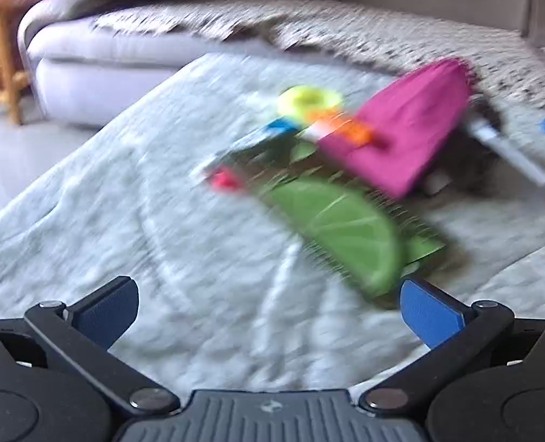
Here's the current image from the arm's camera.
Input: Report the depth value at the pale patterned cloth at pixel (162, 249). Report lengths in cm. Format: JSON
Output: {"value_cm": 21.5}
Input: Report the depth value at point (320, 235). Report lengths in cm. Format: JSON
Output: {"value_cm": 22.4}
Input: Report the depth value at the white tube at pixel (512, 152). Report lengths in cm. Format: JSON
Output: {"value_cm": 22.6}
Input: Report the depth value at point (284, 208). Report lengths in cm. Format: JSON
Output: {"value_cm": 24.1}
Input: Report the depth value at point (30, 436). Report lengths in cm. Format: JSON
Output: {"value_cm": 4.4}
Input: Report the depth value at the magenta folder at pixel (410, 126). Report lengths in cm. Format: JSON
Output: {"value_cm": 25.2}
